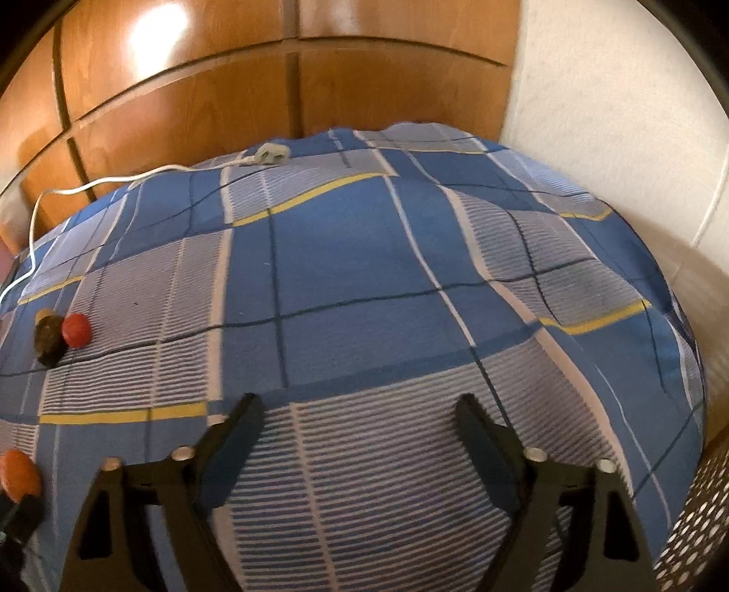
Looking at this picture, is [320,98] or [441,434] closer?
[441,434]

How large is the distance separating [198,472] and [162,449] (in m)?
0.06

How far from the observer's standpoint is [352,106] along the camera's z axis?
0.34 meters

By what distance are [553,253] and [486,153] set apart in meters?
0.25

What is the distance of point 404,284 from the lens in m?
0.16

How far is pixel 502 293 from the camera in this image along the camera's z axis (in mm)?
158

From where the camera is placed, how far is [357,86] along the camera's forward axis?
311 mm

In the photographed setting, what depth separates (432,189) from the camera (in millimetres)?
183

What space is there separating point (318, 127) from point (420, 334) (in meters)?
0.38

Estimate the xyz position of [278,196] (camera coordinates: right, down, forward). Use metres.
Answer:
(-0.065, -0.099, 0.205)

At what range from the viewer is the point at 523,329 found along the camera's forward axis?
5.34 inches

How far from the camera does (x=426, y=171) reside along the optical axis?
27.0 cm

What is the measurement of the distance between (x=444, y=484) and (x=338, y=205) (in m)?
0.18

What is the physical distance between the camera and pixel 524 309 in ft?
0.47

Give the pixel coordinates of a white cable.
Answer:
(106, 180)

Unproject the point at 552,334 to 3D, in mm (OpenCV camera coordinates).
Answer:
(104, 9, 124)

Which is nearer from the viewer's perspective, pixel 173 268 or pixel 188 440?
pixel 188 440

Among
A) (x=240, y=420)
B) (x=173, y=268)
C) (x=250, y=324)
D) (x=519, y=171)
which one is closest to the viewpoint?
(x=240, y=420)
